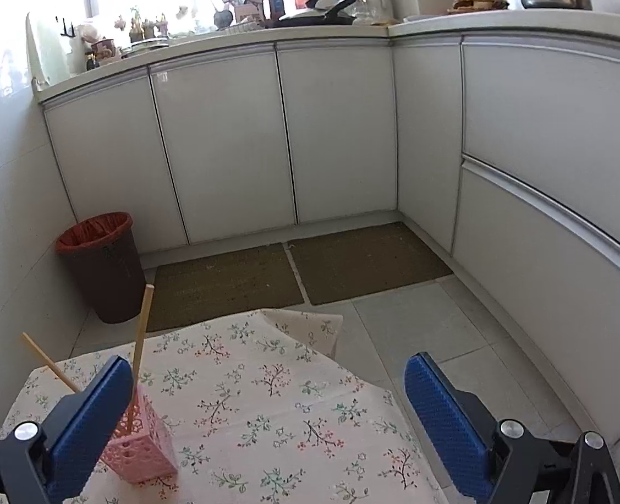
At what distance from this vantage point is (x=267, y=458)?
1.105ft

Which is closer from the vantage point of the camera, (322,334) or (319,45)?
(322,334)

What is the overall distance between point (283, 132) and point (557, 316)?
93.8 cm

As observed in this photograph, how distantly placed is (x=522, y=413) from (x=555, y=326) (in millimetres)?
203

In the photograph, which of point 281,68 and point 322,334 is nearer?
point 322,334

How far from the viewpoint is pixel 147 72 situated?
0.849 m

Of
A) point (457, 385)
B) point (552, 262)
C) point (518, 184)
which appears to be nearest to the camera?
point (552, 262)

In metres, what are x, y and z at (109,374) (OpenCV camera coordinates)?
(-0.061, 0.038, 0.087)

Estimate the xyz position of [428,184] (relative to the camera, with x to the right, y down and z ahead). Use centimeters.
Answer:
(38.4, -21.9, 103.4)

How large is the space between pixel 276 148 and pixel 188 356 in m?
0.797

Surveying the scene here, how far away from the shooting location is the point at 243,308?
976mm

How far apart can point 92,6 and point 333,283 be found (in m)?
1.749

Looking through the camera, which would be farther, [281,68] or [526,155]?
[281,68]

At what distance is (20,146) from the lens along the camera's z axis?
2.204 ft

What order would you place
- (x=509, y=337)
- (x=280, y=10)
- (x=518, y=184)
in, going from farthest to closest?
(x=280, y=10)
(x=509, y=337)
(x=518, y=184)

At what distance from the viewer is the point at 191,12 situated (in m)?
1.244

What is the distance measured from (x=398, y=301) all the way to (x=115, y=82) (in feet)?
3.592

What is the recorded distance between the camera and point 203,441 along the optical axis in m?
0.356

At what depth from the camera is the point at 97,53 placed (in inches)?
44.26

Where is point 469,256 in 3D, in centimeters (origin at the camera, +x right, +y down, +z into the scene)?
(45.7, 1.0, 89.2)

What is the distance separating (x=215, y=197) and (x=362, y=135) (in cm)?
55.5

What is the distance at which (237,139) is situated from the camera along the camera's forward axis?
1034 mm

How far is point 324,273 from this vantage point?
1.112 m
